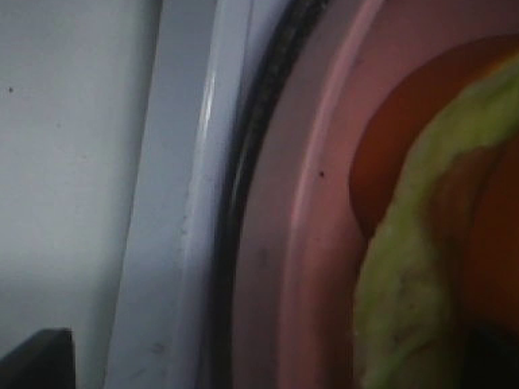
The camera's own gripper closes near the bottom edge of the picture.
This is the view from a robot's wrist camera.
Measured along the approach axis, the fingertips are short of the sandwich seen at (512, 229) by 1.9 cm.
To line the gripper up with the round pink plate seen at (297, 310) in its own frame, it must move 1.6 cm up.
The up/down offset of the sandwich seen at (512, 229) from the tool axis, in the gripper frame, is 2.0 cm up.
